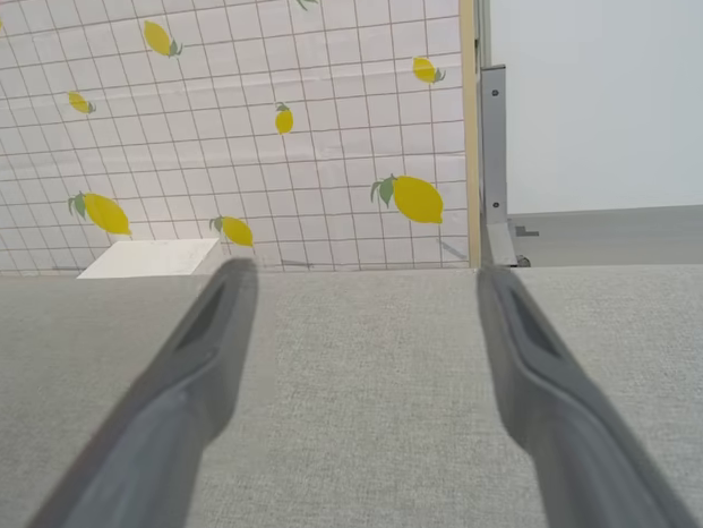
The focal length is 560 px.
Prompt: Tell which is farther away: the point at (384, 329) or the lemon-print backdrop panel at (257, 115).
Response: The lemon-print backdrop panel at (257, 115).

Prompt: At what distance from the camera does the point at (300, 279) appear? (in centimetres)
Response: 44.8cm.

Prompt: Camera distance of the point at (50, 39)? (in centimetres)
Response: 87.0cm.

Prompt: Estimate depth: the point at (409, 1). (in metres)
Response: 0.751m.

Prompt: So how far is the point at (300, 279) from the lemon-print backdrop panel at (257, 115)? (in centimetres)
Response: 50.8cm.

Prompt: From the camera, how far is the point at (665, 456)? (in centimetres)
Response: 26.0cm.

